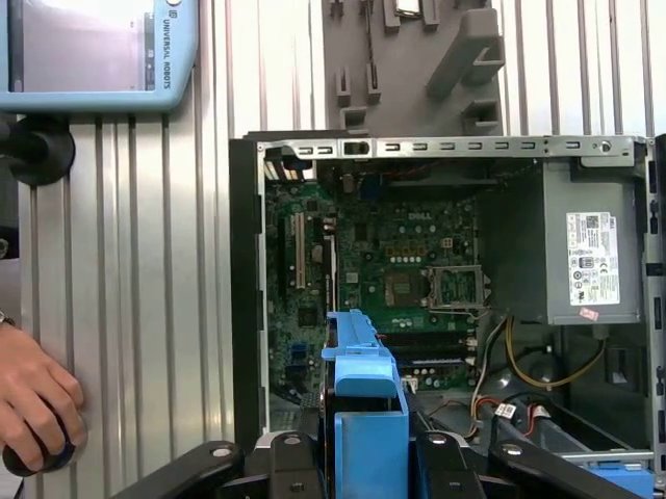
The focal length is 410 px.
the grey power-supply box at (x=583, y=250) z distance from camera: 34.1 cm
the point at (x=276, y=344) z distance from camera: 47.1 cm
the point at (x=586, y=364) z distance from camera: 42.0 cm
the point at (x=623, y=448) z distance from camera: 35.1 cm
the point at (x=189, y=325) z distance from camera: 49.1 cm
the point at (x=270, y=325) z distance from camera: 47.3 cm
